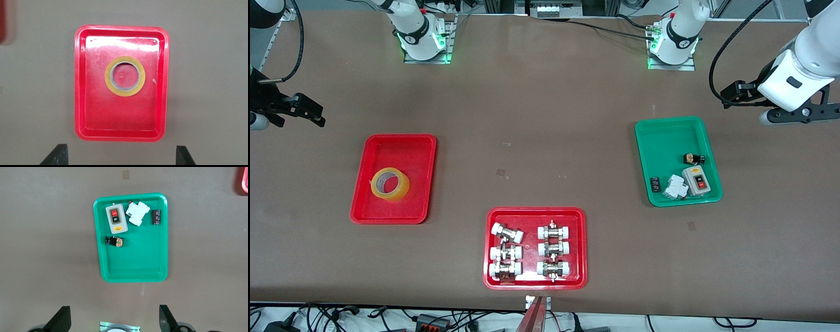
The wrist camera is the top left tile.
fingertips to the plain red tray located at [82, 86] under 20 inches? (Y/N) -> Y.
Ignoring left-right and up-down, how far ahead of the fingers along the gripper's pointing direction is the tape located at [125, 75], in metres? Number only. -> 0.396
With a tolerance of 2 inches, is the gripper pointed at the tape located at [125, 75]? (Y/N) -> Y.
